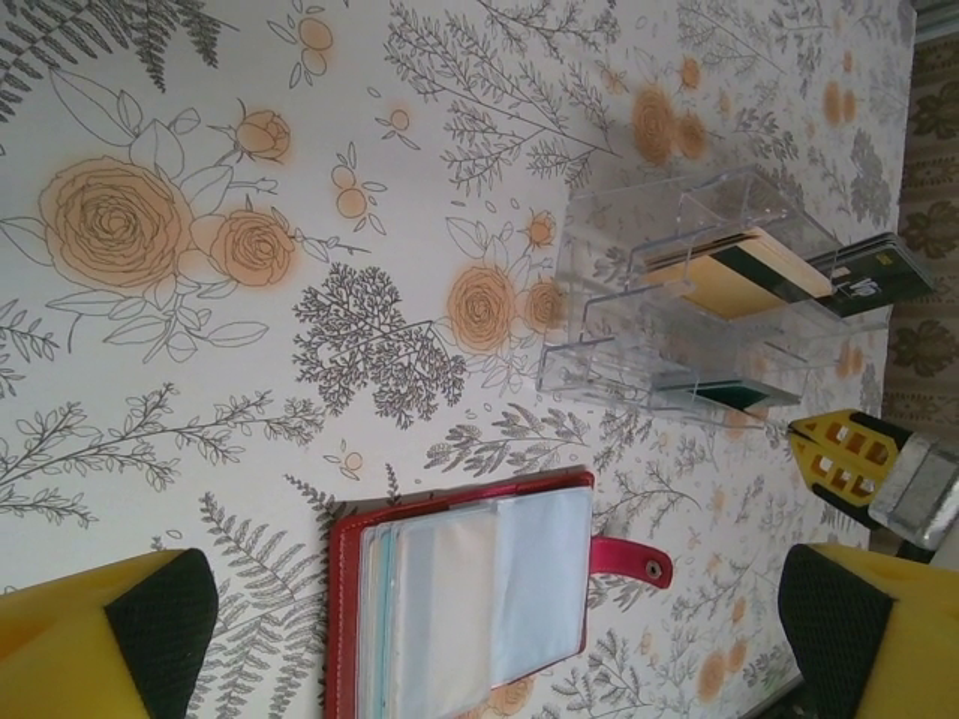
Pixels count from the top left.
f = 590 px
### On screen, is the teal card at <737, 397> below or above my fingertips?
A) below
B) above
B

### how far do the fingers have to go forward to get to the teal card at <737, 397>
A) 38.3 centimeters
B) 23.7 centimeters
B

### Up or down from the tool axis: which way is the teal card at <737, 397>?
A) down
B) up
A

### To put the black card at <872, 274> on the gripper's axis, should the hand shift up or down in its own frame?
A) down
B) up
A

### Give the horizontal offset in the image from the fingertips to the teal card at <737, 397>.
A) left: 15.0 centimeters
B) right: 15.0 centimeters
B

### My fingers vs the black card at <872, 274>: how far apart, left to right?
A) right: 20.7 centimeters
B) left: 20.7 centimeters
A

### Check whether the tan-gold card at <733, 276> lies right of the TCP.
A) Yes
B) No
A

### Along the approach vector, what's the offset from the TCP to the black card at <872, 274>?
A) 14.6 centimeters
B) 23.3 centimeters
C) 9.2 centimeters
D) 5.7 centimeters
B

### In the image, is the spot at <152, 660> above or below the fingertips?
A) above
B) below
B

